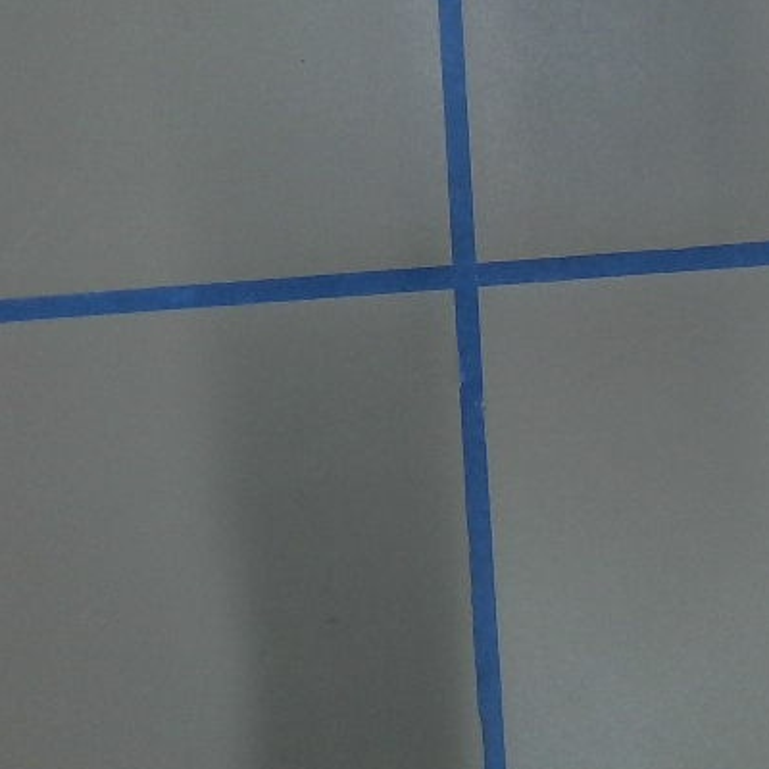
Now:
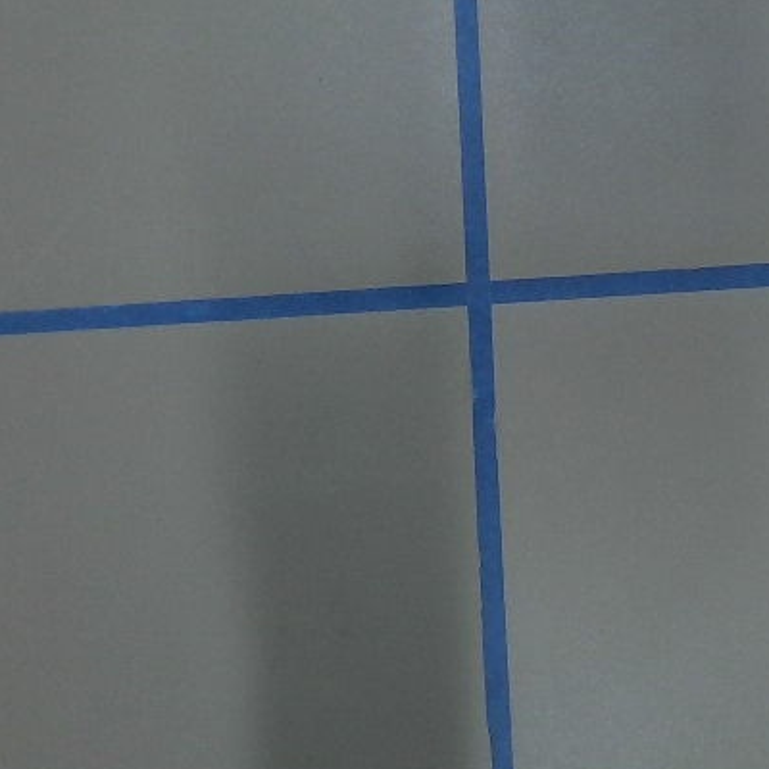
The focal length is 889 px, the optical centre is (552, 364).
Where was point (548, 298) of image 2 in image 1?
[536, 280]
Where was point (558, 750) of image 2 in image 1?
[550, 736]
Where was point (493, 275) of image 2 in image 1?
[478, 258]
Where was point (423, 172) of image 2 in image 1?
[408, 154]
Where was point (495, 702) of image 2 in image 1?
[485, 688]
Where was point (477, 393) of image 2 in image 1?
[465, 376]
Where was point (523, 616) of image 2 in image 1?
[513, 601]
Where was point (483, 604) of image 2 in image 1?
[473, 589]
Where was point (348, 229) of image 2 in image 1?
[333, 213]
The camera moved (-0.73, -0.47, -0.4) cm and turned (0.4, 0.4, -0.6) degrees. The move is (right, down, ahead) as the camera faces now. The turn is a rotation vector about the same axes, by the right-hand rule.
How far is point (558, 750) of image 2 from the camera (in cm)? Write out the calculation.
Match in image 1: (550, 736)
Lens distortion: small
Corrected for the turn = (550, 736) rotated by (-0.4, -0.4, 0.6) degrees = (540, 743)
Shift in x = 540 - 558 = -18 px
Pixels from centre = 540 - 552 = -12 px
Depth = (focal length · move right - pixels from centre · move ahead) / shift = (889 · (-0.73) - (-12) · (-0.4)) / (-18) = (-648.97 - 4.8) / (-18) = -653.77 / (-18) = 36.3 cm
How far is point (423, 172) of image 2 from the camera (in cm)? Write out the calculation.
Match in image 1: (408, 154)
Lens distortion: small
Corrected for the turn = (408, 154) rotated by (-0.4, -0.4, 0.6) degrees = (404, 159)
Shift in x = 404 - 423 = -19 px
Pixels from centre = 404 - 552 = -148 px
Depth = (focal length · move right - pixels from centre · move ahead) / shift = (889 · (-0.73) - (-148) · (-0.4)) / (-19) = (-648.97 - 59.2) / (-19) = -708.17 / (-19) = 37.3 cm
